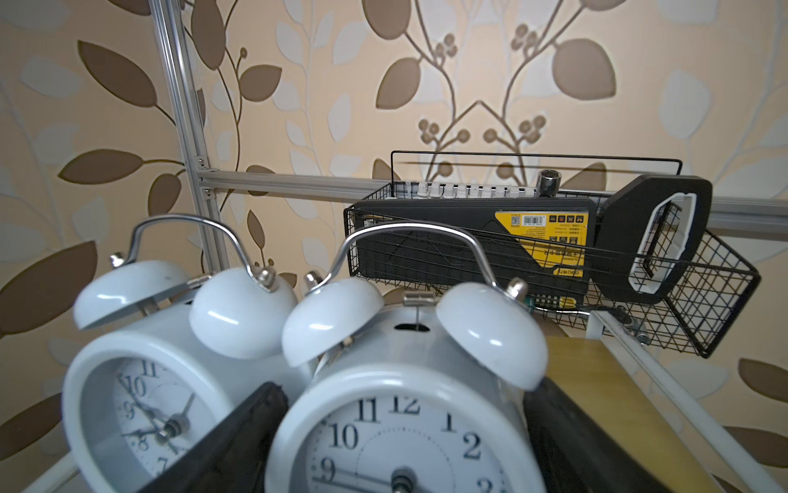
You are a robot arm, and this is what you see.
Prompt: The round bell clock seen at column 157, row 381 sideways from the fingers: how far?
Response: 3.6 in to the left, more or less.

